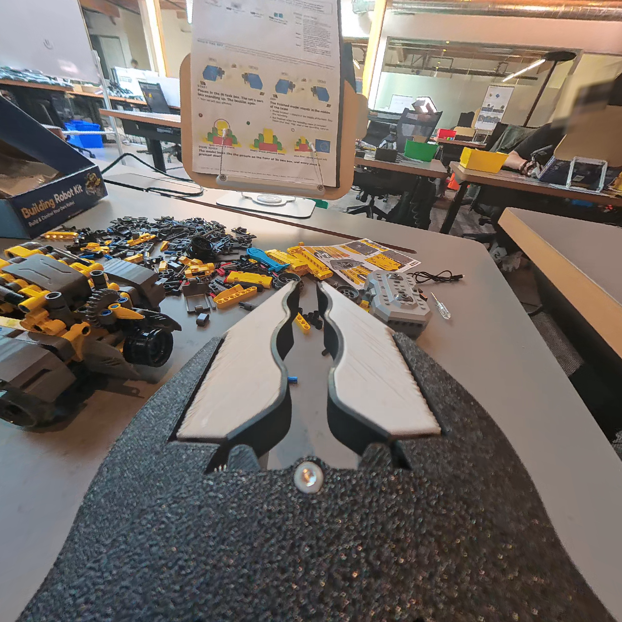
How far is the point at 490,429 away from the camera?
65 millimetres

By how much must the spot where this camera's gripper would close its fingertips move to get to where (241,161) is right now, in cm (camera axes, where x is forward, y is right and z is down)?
(35.6, -13.5, -27.8)

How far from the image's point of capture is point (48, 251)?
7.46 inches

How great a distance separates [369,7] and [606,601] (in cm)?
762.4

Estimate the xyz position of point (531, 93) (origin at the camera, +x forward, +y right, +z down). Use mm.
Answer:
(4258, 3592, -3544)

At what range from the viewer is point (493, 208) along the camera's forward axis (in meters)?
1.903

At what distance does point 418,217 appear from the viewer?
1.716 meters

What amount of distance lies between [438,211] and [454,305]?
12.260 feet

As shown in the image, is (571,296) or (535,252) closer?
(571,296)

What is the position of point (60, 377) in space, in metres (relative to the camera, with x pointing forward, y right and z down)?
(0.162, -0.156, 0.041)

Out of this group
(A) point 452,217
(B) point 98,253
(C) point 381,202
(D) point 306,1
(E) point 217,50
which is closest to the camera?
(B) point 98,253

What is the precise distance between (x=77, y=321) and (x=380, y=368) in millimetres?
211

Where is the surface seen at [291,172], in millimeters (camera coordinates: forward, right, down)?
(529, -40, -281)

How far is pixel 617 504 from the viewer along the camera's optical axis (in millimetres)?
178

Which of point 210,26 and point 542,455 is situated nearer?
point 542,455

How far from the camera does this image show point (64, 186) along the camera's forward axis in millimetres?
428

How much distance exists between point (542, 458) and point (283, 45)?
74.2 centimetres

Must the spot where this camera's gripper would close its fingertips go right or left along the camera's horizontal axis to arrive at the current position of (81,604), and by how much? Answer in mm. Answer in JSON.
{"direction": "left", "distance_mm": 32}

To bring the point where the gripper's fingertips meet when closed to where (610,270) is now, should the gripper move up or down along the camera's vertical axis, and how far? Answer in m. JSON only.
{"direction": "up", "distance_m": 0.034}

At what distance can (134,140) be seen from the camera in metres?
4.745

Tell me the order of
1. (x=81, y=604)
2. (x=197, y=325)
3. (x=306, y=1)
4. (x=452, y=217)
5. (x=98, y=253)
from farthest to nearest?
1. (x=452, y=217)
2. (x=306, y=1)
3. (x=98, y=253)
4. (x=197, y=325)
5. (x=81, y=604)

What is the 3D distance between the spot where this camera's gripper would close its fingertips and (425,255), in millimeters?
431

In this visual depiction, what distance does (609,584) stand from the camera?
144 millimetres

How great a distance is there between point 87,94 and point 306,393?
5.106 meters

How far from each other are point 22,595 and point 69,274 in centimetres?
17.0

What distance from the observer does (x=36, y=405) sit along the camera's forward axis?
161mm
